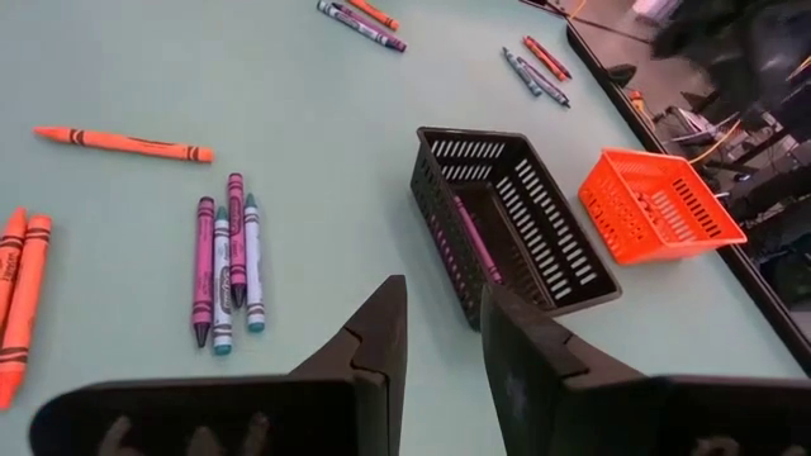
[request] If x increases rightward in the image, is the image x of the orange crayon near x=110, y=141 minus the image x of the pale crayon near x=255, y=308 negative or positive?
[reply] negative
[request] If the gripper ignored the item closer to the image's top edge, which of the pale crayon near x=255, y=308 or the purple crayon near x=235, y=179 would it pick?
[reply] the pale crayon
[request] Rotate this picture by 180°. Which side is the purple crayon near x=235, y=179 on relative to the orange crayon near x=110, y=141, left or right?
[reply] left
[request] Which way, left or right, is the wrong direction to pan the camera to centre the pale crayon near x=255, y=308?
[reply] right
